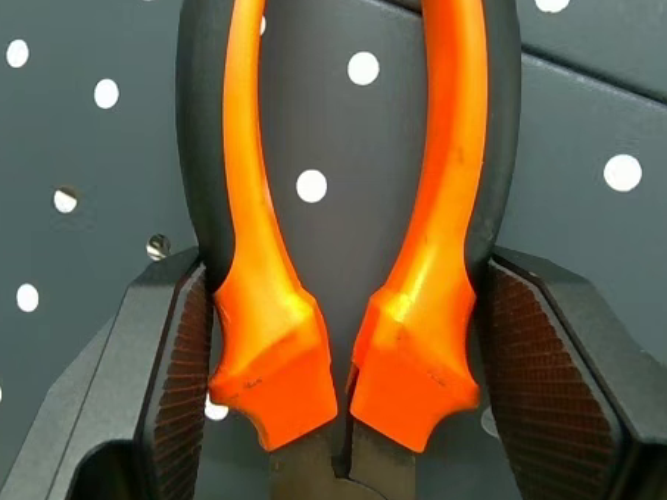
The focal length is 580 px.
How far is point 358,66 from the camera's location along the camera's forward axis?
11.3 cm

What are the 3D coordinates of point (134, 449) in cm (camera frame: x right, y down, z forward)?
(-2.1, 2.1, 6.0)

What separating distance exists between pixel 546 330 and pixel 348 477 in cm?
4.0

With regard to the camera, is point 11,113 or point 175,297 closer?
point 175,297

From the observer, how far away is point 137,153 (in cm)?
12.0

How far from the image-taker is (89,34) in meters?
0.121

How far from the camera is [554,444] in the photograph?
0.249 ft

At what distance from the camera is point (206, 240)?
8.7cm

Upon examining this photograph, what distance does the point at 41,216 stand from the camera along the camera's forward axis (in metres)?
0.123

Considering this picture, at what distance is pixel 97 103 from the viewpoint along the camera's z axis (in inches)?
4.77

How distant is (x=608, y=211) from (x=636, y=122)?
0.055 ft

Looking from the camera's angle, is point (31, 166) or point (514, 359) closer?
point (514, 359)

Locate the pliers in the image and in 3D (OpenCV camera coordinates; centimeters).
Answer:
(445,150), at (1.7, -1.6, 9.2)

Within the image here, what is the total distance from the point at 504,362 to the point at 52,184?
0.098 m

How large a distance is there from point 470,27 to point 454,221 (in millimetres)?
30

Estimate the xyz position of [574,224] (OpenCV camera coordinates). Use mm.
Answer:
(44, -5, 112)

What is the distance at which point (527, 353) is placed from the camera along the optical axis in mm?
83
